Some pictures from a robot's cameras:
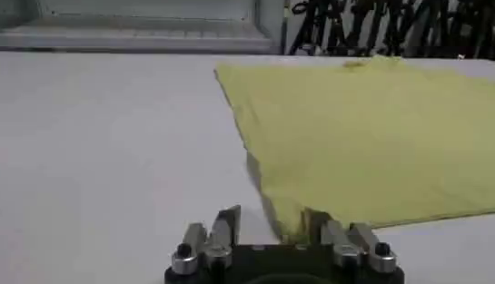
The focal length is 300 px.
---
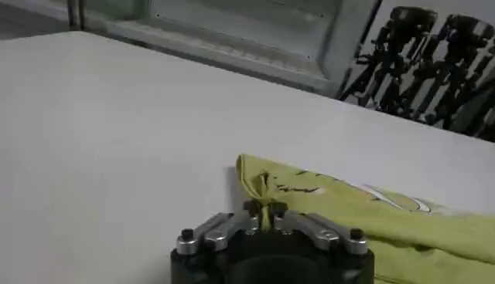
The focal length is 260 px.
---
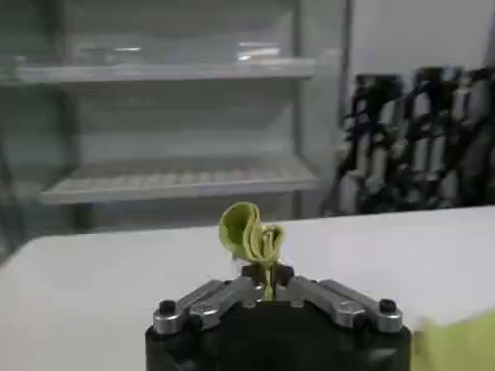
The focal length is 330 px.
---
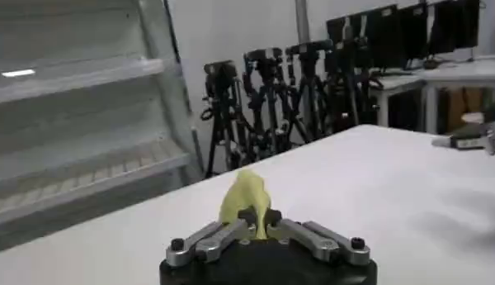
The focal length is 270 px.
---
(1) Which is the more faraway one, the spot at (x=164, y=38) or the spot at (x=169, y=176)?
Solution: That would be the spot at (x=169, y=176).
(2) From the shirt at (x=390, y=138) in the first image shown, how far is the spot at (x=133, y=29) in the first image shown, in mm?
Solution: It comes to 1034 millimeters.
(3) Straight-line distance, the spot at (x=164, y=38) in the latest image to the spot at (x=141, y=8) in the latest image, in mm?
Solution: Just about 394 millimeters.
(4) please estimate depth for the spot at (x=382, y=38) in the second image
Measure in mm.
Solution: Somewhere near 1102 millimeters.
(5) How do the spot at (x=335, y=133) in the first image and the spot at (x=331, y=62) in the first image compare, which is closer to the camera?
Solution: I'd say the spot at (x=335, y=133) in the first image.
